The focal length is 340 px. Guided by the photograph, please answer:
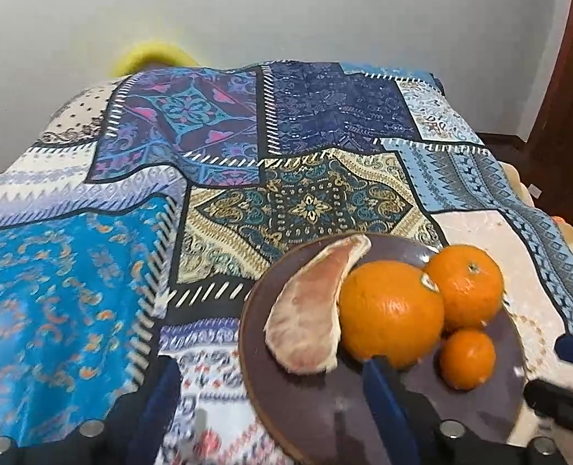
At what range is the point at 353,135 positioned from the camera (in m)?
0.40

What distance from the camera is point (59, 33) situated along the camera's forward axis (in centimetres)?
81.3

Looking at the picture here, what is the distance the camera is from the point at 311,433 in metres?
0.15

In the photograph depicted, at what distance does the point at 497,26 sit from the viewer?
1234 mm

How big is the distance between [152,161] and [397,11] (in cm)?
131.8

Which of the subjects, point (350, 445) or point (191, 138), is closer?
point (350, 445)

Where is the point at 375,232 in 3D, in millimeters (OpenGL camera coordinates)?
(72, 1, -267)

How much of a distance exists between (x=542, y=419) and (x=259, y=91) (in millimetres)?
504

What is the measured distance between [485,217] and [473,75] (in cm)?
157.9

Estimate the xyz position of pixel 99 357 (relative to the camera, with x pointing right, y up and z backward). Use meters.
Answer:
(-0.121, -0.078, -0.186)

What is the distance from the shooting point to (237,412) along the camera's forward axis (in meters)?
0.17

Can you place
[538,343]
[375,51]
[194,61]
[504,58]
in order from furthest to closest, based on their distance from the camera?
[504,58] > [375,51] > [194,61] > [538,343]

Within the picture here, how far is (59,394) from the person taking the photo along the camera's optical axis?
0.16 metres

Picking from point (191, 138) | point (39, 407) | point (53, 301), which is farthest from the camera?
point (191, 138)

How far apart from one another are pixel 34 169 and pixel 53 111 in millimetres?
968

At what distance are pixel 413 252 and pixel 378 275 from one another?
8.3 cm

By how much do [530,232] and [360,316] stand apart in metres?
0.26

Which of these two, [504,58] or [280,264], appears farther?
[504,58]

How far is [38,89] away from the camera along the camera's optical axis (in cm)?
90.6

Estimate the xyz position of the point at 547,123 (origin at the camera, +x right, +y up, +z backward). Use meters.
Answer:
(1.586, 0.722, -1.551)

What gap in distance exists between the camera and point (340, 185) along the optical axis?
0.34m

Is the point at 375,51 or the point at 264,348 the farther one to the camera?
the point at 375,51

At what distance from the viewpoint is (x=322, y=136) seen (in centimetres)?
39.4
